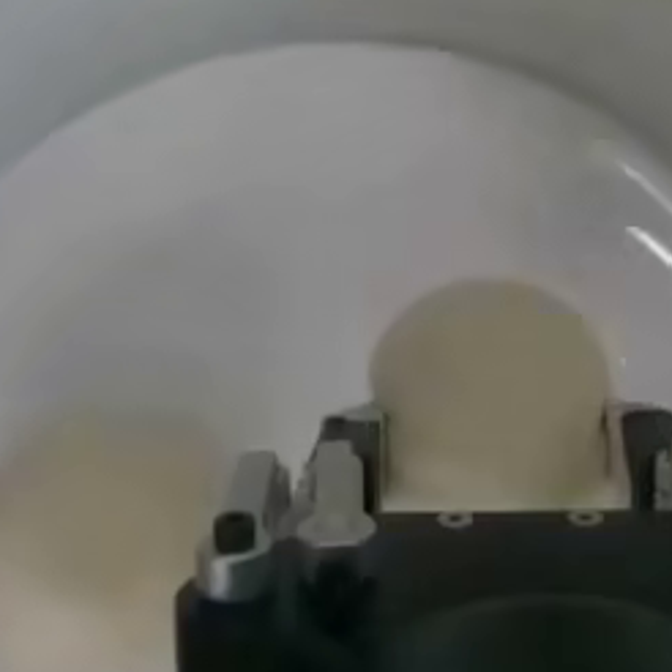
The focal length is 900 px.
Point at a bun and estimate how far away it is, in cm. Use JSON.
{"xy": [493, 361], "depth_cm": 21.5}
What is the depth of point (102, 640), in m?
0.28
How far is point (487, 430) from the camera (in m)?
0.21
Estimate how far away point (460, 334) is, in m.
0.22
